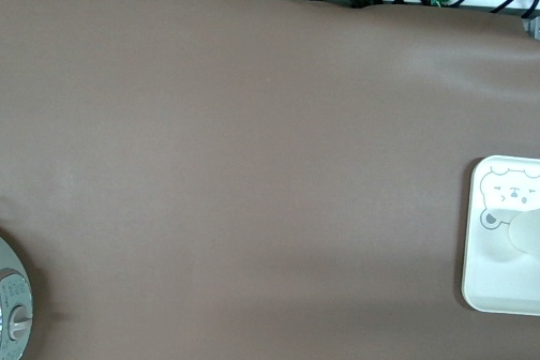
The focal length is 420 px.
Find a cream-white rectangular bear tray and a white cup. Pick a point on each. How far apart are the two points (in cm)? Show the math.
Cream-white rectangular bear tray: at (506, 280), depth ≈ 58.9 cm
White cup: at (534, 229), depth ≈ 53.7 cm
Difference in the image plane ≈ 7.2 cm
Depth difference = 58.9 - 53.7 = 5.2 cm
Total distance = √(difference in the image plane² + depth difference²) = √(7.2² + 5.2²) = 8.9 cm
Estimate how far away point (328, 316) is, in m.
0.584
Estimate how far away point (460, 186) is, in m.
0.590
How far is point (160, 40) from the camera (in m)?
0.575
